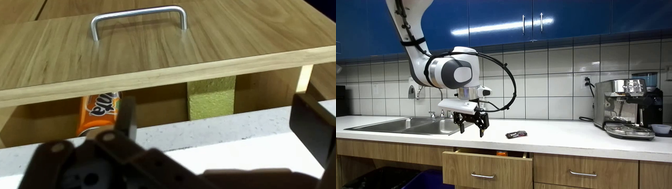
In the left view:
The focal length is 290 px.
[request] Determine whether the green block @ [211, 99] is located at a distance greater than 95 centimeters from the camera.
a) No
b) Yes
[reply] a
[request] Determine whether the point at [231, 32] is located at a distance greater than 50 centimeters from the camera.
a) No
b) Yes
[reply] a
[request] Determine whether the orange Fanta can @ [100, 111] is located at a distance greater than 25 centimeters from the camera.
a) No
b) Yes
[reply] b
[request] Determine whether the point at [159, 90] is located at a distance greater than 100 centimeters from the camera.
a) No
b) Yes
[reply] a
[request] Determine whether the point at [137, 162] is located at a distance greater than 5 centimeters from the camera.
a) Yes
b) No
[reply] a
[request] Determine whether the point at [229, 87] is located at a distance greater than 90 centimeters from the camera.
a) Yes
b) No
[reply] b
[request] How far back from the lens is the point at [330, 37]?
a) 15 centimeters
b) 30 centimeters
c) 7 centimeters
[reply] b
